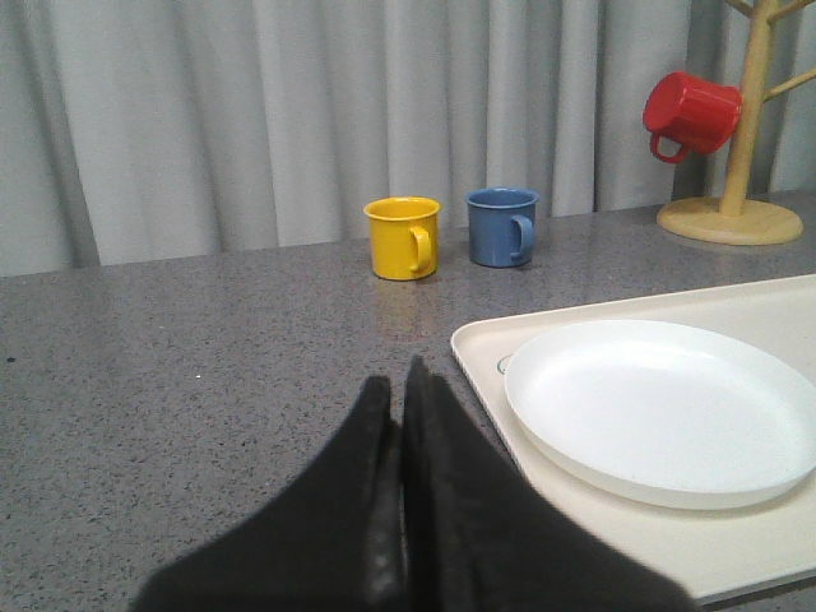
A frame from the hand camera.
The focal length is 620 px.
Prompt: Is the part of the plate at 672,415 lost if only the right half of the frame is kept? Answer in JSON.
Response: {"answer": "no"}

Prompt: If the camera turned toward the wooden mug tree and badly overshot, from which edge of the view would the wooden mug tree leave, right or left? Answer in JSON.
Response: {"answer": "left"}

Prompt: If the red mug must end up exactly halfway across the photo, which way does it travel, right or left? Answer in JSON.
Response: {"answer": "left"}

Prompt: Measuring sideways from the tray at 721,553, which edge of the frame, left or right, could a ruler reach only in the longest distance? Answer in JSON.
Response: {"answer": "left"}

